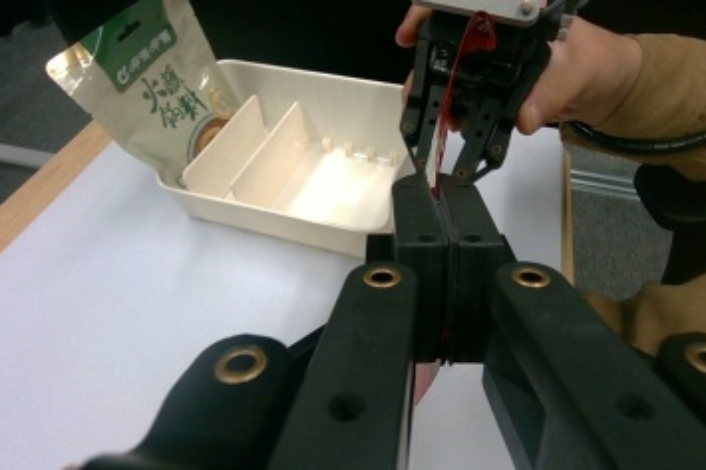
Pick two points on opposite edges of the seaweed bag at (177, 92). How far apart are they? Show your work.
Actual size: about 12.4 cm
Edge pixels: (106, 23), (217, 131)
Apparent size = sqrt((217 - 106)^2 + (131 - 23)^2) = 155 px
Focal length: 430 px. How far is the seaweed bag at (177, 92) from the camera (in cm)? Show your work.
Distance = focal length * actual size / apparent size = 430 * 12.4 / 155 = 34.4 cm
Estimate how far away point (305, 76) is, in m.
0.412
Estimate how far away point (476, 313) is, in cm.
8.8
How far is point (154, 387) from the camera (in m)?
0.320
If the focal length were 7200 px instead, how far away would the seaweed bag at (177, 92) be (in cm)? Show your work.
Distance = focal length * actual size / apparent size = 7200 * 12.4 / 155 = 576.0 cm
